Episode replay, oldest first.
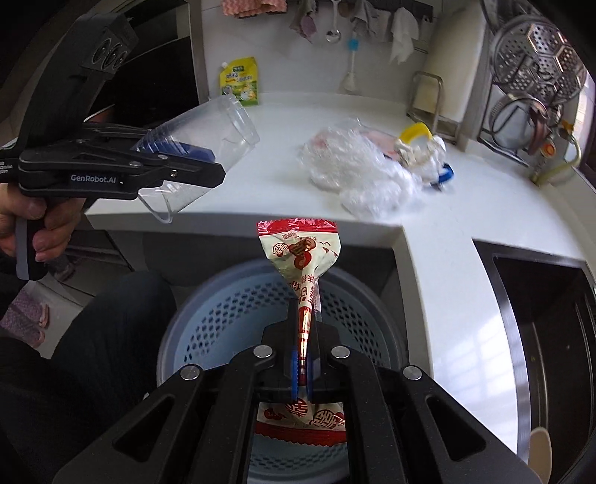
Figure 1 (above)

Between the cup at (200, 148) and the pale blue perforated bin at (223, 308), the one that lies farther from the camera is the pale blue perforated bin.
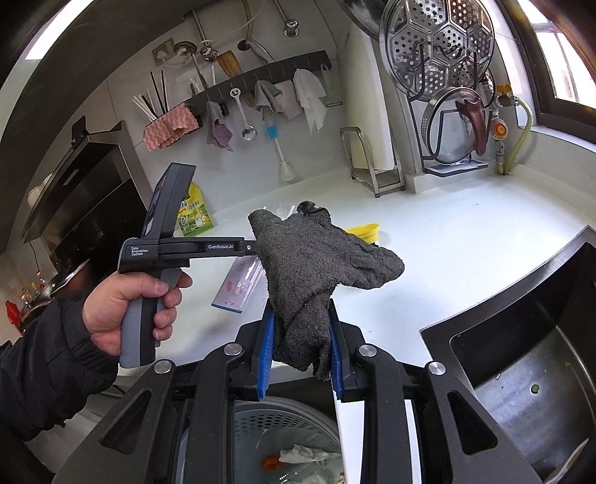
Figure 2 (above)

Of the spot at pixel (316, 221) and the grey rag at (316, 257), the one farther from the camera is the spot at pixel (316, 221).
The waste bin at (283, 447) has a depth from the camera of 322 mm.
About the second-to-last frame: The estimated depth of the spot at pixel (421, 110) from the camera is 500 mm.
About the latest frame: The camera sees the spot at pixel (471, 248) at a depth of 258 mm.
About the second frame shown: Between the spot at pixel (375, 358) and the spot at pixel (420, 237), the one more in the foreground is the spot at pixel (375, 358).
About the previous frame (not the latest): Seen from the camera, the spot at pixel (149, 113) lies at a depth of 575 mm.
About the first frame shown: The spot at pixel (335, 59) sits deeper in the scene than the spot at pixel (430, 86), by 93 mm.
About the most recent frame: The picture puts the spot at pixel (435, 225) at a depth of 334 mm.
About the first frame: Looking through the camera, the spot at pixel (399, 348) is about 202 mm away.
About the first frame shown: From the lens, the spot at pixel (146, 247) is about 322 mm away.
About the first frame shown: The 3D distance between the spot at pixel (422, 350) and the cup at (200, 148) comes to 217 mm.
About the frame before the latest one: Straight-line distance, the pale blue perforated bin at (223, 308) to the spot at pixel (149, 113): 782 mm.
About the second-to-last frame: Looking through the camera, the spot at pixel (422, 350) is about 149 mm away.
